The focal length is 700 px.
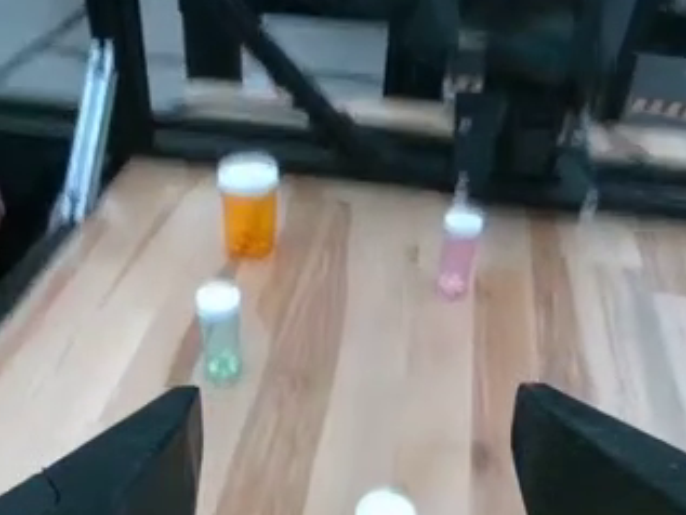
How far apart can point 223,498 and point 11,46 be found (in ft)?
10.895

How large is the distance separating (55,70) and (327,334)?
2904 millimetres

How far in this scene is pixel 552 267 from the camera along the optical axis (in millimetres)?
563

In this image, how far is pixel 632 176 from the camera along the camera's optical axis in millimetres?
655

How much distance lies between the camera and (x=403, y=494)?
1.258 ft

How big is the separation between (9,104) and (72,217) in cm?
20.8

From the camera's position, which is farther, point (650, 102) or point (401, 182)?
point (650, 102)

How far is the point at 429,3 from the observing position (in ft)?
0.952

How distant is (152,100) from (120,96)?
3.56 inches

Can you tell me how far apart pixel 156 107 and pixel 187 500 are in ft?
2.191

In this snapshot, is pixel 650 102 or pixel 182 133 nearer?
pixel 182 133

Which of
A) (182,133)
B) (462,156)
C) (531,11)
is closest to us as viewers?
(531,11)

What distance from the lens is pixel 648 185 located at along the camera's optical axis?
645 mm

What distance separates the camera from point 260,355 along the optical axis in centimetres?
46.4

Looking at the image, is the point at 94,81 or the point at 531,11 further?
the point at 94,81

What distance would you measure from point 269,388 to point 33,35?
3.375 m

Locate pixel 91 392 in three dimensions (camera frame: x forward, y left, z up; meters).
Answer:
(0.427, 0.158, -0.085)

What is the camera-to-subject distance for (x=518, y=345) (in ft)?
1.601

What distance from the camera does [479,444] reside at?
1.363 feet

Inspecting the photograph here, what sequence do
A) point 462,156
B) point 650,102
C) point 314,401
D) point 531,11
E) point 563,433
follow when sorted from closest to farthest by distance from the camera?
1. point 563,433
2. point 531,11
3. point 314,401
4. point 462,156
5. point 650,102

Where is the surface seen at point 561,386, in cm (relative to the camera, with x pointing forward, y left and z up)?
(45.8, -14.0, -8.4)

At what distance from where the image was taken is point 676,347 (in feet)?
1.628

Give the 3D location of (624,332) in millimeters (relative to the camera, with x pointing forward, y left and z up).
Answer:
(505, -198, -53)
